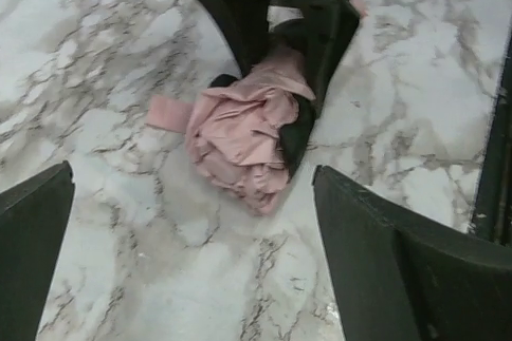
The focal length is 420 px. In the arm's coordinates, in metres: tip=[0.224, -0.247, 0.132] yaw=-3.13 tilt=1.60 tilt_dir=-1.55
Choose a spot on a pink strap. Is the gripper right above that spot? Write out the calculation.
Pink strap: pixel (168, 114)
Where the gripper would land: (177, 291)
Offset right in the picture: about -0.014 m
Offset up in the picture: about 0.130 m
Picture right, in the arm's axes = (cos(yaw), sin(yaw)) = (cos(-3.13), sin(-3.13)) = (-1.000, -0.012)
Picture up, in the arm's axes = (-sin(yaw), cos(yaw)) = (0.012, -1.000)
Move = offset right * picture right + offset up * picture up = -0.014 * (-1.000, -0.012) + 0.130 * (0.012, -1.000) = (0.016, -0.130) m
New position = tip + move = (0.224, -0.247) + (0.016, -0.130) = (0.240, -0.377) m
Length of the move = sqrt(0.016^2 + (-0.130)^2) = 0.131 m
Lined up (within 0.02 m)? 0.131 >= 0.02, so no
